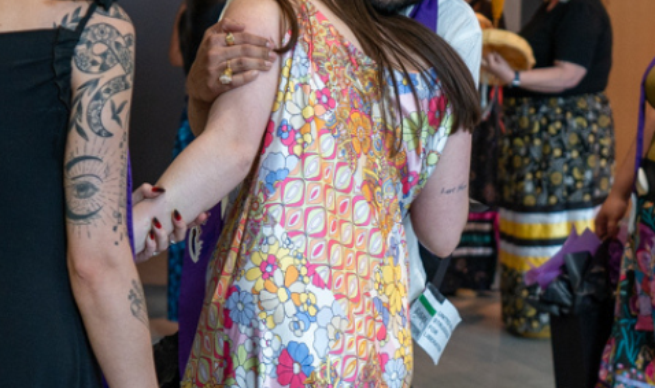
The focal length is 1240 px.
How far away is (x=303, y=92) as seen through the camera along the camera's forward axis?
72.2 inches

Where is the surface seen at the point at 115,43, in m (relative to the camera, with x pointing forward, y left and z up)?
(1.44, 0.24, 0.17)

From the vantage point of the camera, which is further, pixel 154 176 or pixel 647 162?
pixel 154 176

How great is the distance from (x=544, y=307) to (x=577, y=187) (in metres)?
2.47

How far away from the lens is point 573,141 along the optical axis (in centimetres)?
540

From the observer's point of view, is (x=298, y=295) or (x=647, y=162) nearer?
(x=298, y=295)

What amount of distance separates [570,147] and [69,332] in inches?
165

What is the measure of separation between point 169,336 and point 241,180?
556mm

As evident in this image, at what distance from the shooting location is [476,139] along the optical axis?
6077 millimetres

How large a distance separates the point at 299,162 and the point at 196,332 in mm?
330

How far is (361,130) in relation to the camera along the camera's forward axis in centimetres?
189

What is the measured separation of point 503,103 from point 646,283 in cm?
270

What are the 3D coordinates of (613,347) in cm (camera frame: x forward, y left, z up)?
(306, -71, -38)

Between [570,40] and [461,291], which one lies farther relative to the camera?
[461,291]

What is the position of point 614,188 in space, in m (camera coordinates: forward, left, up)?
(3.25, -0.76, 0.01)

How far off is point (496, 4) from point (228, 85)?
14.7 feet

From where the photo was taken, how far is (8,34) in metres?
1.40

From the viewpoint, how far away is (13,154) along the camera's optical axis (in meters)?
1.42

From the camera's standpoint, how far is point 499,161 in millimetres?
5664

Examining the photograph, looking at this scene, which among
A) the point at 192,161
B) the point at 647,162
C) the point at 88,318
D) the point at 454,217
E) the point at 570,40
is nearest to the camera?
the point at 88,318

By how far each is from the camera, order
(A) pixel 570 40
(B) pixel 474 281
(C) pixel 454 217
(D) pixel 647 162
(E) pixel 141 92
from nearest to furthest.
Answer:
(C) pixel 454 217 → (D) pixel 647 162 → (A) pixel 570 40 → (B) pixel 474 281 → (E) pixel 141 92

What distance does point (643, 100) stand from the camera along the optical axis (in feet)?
10.1

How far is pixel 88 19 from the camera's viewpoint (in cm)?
142
